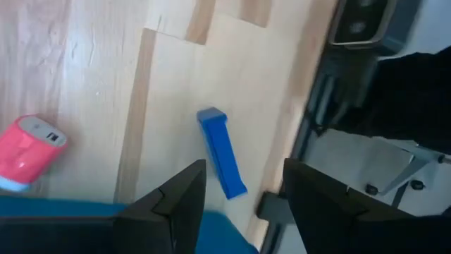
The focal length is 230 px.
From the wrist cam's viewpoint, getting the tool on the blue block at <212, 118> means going up.
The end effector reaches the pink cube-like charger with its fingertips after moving 12.0 cm left, 0.4 cm up and 2.1 cm forward.
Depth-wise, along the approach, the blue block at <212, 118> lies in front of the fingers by 4.6 cm.
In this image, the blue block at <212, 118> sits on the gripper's left.
